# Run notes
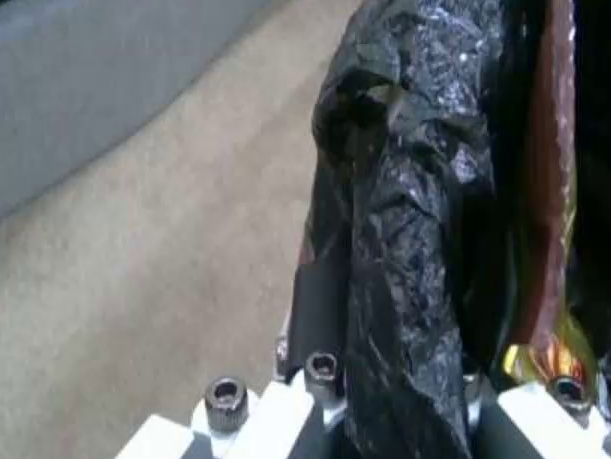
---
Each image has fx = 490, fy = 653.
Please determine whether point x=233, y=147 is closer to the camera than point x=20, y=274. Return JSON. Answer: {"value": false}
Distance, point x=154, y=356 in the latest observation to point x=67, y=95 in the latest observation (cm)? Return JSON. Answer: {"value_cm": 25.0}
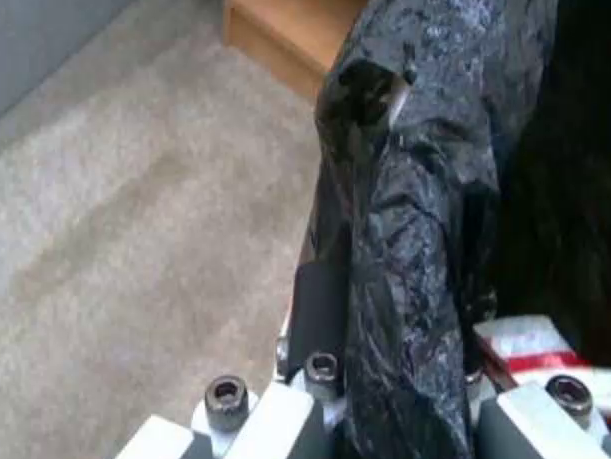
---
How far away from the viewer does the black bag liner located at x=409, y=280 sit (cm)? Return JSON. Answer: {"value_cm": 9.1}
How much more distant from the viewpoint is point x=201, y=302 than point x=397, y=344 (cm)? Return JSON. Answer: {"value_cm": 46.1}
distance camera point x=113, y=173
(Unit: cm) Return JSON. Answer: {"value_cm": 61.7}
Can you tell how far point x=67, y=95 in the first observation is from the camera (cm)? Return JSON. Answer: {"value_cm": 57.5}
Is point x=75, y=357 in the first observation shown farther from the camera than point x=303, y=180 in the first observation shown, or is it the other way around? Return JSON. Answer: {"value": "point x=303, y=180 in the first observation shown"}
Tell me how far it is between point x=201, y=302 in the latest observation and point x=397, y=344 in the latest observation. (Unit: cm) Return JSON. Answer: {"value_cm": 48.1}
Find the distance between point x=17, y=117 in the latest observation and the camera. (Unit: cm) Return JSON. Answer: {"value_cm": 62.8}
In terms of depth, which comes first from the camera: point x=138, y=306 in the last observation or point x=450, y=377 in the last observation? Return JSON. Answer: {"value": "point x=450, y=377 in the last observation"}
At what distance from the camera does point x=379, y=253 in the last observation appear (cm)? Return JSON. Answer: {"value_cm": 9.4}
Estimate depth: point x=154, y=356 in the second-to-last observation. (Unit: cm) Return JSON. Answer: {"value_cm": 53.0}
